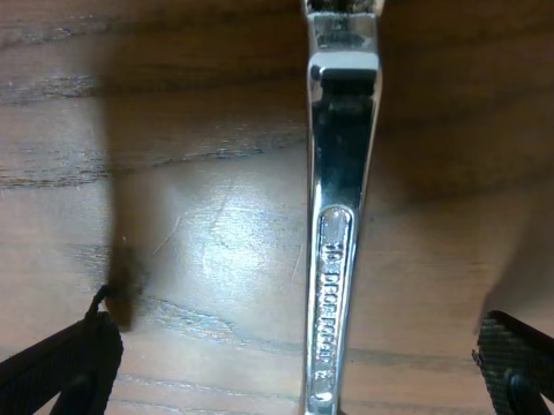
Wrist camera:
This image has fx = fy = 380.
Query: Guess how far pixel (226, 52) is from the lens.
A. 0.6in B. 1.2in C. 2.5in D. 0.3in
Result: C
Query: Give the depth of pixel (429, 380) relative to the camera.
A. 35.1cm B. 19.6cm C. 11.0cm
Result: C
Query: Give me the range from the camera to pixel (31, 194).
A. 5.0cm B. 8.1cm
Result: B
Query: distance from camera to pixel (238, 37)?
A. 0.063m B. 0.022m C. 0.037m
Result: A
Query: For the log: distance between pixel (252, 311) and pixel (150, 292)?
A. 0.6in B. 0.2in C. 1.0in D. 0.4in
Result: C
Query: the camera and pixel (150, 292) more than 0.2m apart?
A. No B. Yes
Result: A
